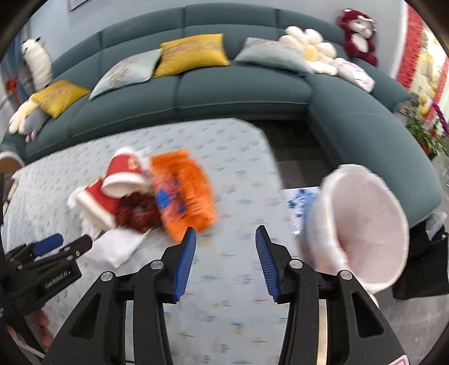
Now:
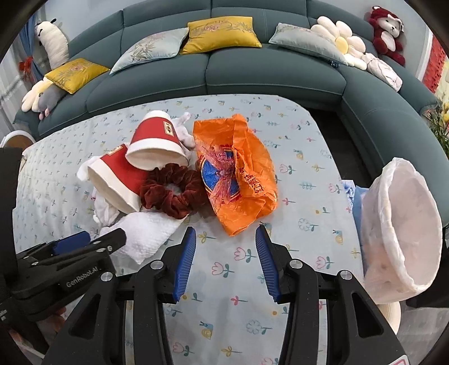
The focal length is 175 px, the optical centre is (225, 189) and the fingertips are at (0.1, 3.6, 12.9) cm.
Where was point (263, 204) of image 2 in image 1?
[199, 220]
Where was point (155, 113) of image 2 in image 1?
[123, 149]
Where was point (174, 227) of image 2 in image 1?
[140, 240]
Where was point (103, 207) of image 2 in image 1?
[88, 226]
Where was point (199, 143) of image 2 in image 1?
[156, 173]
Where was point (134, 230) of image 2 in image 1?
[111, 243]
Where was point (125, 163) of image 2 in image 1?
[102, 193]
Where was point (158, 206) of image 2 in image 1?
[128, 224]
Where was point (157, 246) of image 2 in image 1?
[128, 254]
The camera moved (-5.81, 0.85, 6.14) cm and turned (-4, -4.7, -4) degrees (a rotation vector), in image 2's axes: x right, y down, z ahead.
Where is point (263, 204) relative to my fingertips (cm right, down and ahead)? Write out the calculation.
In image 1: (199, 220)
Lens distortion: small
With the camera's turn undone = (199, 220) rotated by (4, 4.7, 4) degrees = (212, 206)
Disparity in x = 212 - 263 = -51 px
Pixels from centre = 212 - 225 = -13 px
Depth = (focal length × move right - pixels from centre × move ahead) / disparity = (175 × (-5.81) - (-13) × 6.14) / (-51) = (-1016.75 - (-79.82)) / (-51) = -936.93 / (-51) = 18.4 cm
Right of the camera = (x - centre x) × depth / focal length = (263 - 225) × 18.4 / 175 = 4.0 cm
Down from the camera = (y - centre y) × depth / focal length = (204 - 189) × 18.4 / 175 = 1.6 cm
From the fingertips = (right, down, depth) - fingertips = (4.0, 1.6, 18.4) - (0.1, 3.6, 12.9) = (3.9, -2.0, 5.5) cm
Between the fingers? no
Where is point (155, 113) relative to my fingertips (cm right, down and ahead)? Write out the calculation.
In image 1: (123, 149)
Lens distortion: too large to triangulate
Estimated depth ≈ 22.9 cm
Right of the camera ≈ -10.5 cm
Down from the camera ≈ -11.4 cm
From the fingertips = (right, down, depth) - fingertips = (-10.5, -11.4, 22.9) - (0.1, 3.6, 12.9) = (-10.6, -15.0, 10.0) cm
Between the fingers? no
